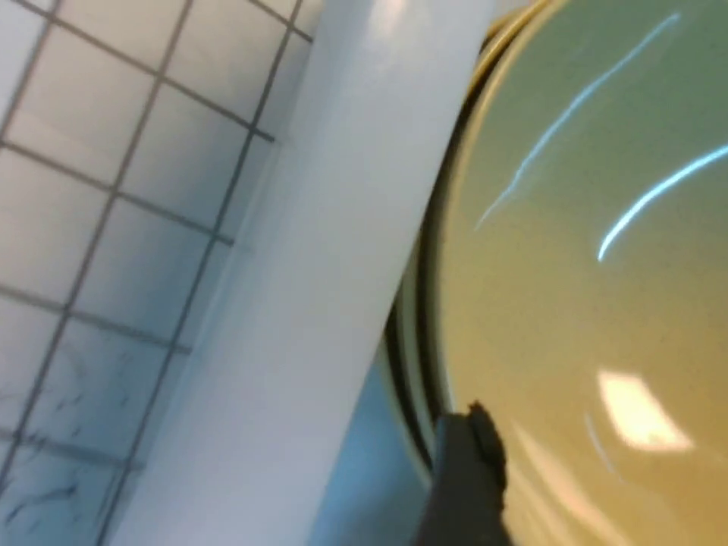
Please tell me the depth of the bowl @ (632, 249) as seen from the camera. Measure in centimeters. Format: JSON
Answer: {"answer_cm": 29.9}
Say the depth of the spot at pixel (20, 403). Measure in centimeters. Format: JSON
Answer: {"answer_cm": 21.8}
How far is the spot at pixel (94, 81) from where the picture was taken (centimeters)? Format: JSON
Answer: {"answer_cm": 22.3}
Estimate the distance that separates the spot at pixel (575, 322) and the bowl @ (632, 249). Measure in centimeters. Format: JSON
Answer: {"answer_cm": 4.1}
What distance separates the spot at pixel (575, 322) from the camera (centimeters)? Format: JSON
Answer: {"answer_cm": 29.6}
